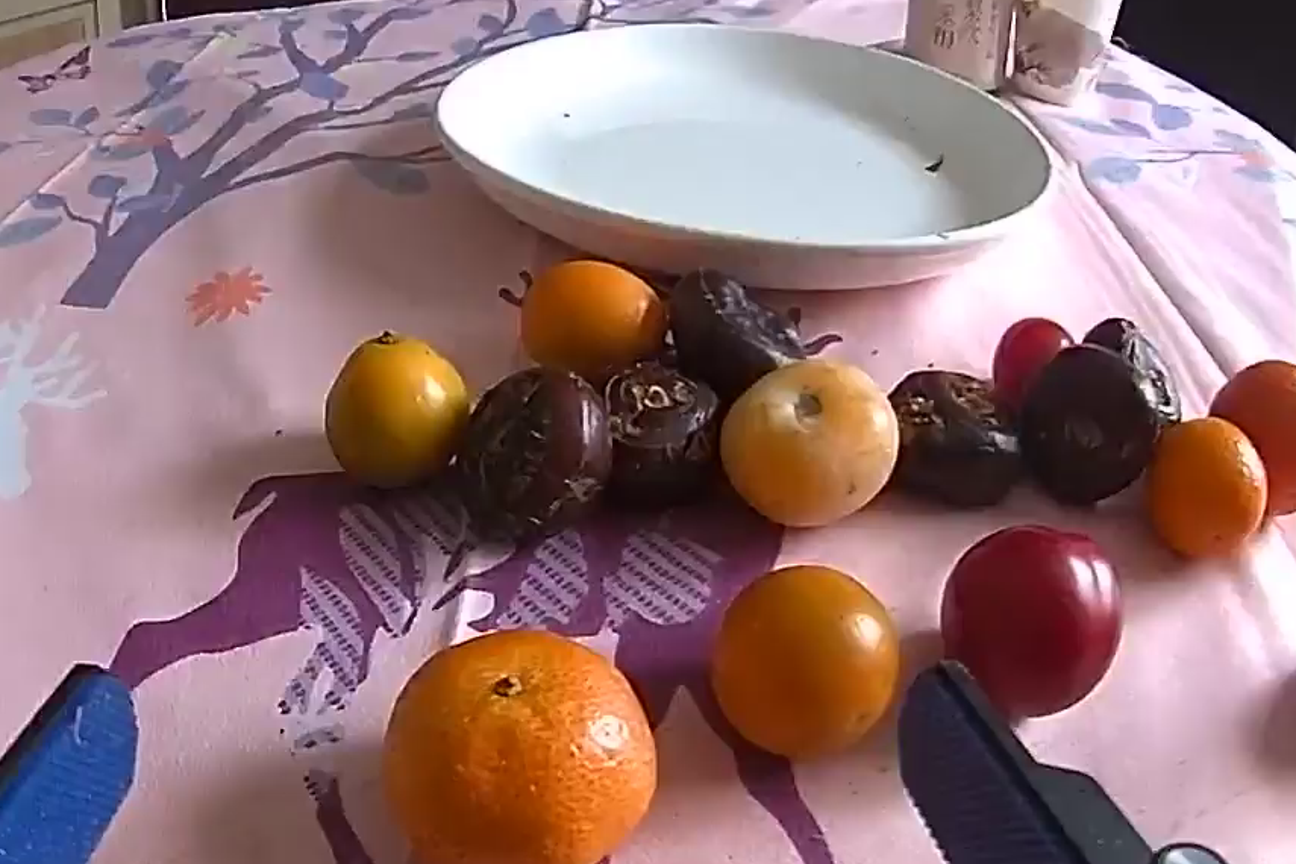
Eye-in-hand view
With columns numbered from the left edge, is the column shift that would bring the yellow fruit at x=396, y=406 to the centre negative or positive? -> positive
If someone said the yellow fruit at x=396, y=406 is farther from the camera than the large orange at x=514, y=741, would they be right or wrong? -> right
